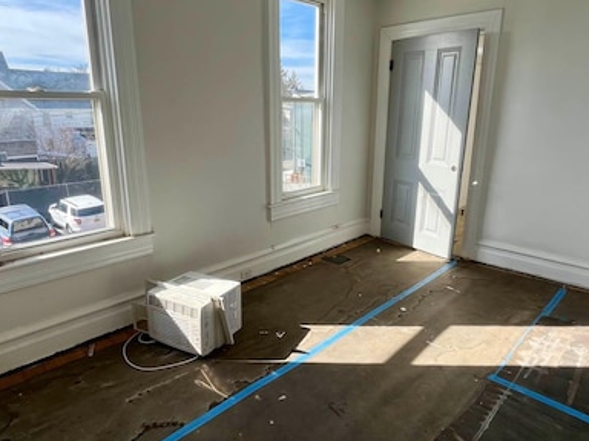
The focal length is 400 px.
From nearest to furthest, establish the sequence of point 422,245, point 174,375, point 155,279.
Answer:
point 174,375
point 155,279
point 422,245

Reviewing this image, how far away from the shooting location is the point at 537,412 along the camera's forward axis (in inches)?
77.3

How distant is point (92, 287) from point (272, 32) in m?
2.28

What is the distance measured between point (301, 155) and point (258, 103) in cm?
82

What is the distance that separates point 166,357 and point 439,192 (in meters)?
2.88

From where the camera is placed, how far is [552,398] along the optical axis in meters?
2.05

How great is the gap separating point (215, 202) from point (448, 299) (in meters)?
1.98

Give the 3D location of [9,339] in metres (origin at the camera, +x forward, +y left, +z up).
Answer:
(2.22, 1.56, -0.64)

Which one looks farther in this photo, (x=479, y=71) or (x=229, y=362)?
(x=479, y=71)

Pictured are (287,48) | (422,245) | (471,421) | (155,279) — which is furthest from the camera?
(422,245)

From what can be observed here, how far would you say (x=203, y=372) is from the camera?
7.50 ft

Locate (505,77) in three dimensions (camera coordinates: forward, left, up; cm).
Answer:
(336, -183, 125)

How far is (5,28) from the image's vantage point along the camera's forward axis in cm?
202

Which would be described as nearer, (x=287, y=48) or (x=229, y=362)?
(x=229, y=362)

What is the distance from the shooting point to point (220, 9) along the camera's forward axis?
2767 millimetres

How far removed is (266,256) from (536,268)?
2401 millimetres

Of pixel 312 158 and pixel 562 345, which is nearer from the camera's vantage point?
pixel 562 345

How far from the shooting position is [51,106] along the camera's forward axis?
2228 millimetres

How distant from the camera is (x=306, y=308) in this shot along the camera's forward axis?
3.00 metres

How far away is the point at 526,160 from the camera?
133 inches

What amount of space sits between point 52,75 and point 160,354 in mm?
1729

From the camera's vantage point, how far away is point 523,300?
307 cm

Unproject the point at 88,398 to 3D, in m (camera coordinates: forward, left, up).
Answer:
(2.08, 1.06, -0.91)
